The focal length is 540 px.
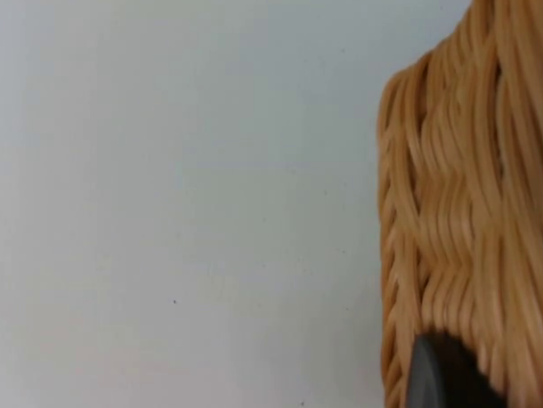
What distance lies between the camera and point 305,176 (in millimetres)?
217

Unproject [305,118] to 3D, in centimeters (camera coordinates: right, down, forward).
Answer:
(1.4, -3.4, 21.7)

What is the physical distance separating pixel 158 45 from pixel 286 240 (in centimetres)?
8.6

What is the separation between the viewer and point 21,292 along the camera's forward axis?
0.577 feet

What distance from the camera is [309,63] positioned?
21.8cm

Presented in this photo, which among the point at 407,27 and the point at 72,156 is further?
the point at 407,27

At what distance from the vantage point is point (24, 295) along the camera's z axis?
0.176 metres

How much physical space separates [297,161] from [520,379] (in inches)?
5.62

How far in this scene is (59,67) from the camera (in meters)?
0.183

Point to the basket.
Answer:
[464,213]

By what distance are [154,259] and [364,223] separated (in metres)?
0.088

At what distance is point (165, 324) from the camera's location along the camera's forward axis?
194 mm

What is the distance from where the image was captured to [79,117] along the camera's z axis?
185 mm

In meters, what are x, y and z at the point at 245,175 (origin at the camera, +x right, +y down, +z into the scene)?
(-0.010, -0.011, 0.207)

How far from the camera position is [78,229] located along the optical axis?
0.184m

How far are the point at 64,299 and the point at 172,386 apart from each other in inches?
1.91
